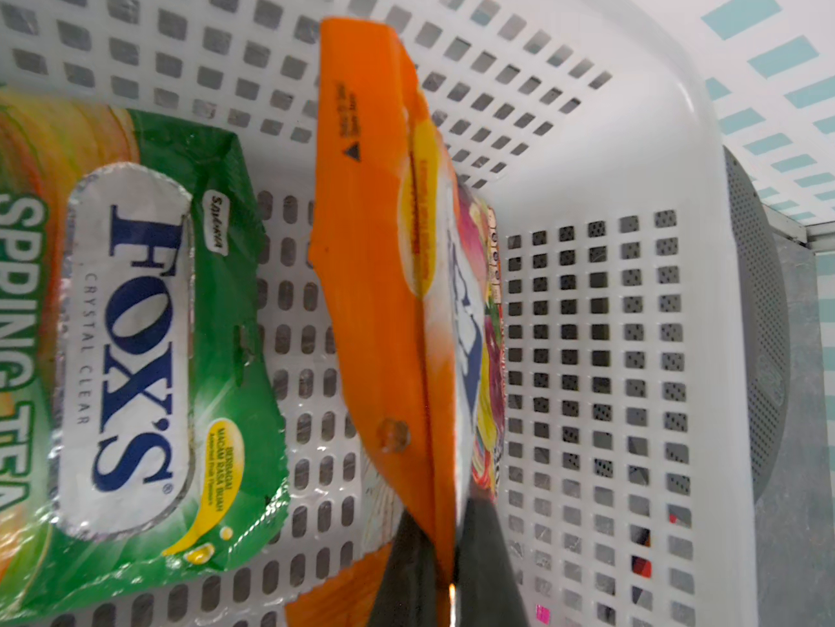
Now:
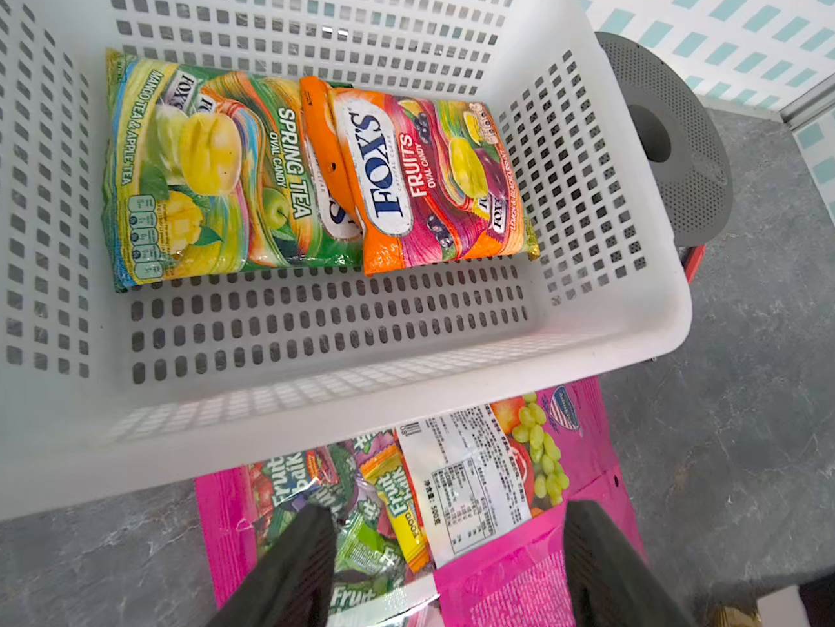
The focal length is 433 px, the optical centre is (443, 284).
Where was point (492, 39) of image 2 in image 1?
[541, 128]
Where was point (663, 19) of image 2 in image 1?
[760, 109]
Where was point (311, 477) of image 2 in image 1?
out of view
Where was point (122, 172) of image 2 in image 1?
out of view
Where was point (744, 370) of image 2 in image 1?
hidden
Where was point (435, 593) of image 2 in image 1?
out of view
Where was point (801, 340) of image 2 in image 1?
[768, 551]
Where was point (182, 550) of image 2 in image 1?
out of view
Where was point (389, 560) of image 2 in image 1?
out of view
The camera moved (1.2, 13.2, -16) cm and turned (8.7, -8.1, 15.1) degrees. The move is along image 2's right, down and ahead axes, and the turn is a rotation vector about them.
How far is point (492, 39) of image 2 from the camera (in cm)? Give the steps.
In image 1: (541, 128)
Lens distortion: small, but non-square pixels can throw off triangulation
Estimated depth ≈ 33.9 cm
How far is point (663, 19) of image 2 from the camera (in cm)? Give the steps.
In image 1: (760, 109)
Lens distortion: small, but non-square pixels can throw off triangulation
Estimated depth ≈ 48.0 cm
